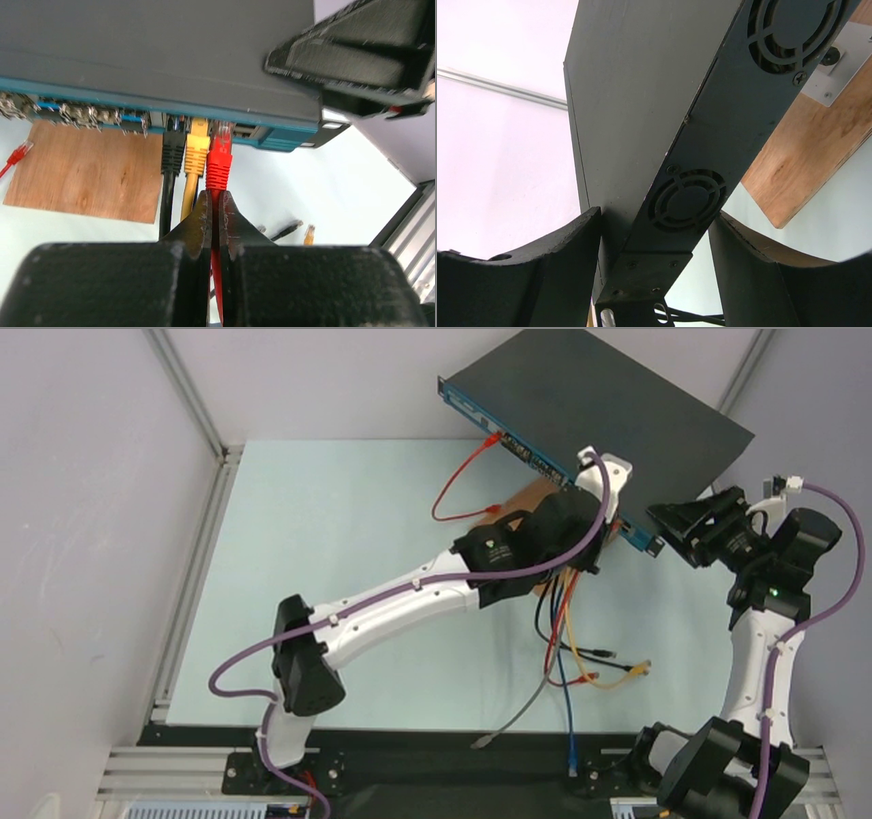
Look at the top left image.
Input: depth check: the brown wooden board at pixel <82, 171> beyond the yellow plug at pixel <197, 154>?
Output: yes
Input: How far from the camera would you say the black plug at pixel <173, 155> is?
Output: approximately 14.9 centimeters
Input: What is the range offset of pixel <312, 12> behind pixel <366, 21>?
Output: approximately 3.8 centimeters
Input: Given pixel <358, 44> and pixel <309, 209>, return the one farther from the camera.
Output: pixel <309, 209>
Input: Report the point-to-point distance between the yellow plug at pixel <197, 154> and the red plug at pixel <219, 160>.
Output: approximately 1.4 centimeters
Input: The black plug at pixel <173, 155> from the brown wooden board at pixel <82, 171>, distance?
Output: approximately 32.7 centimeters
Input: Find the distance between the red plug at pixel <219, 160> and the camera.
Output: approximately 14.7 centimeters
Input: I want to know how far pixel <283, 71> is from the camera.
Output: approximately 15.1 centimeters
